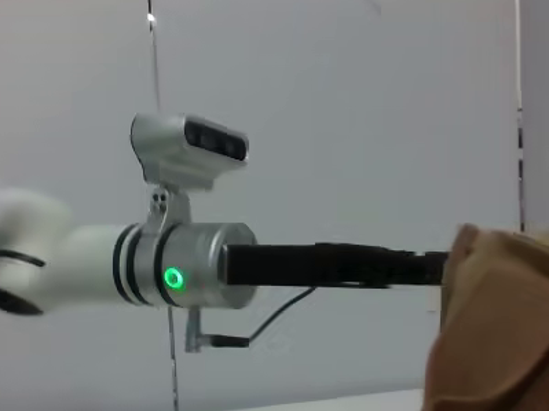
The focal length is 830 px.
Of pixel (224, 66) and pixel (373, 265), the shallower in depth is pixel (373, 265).
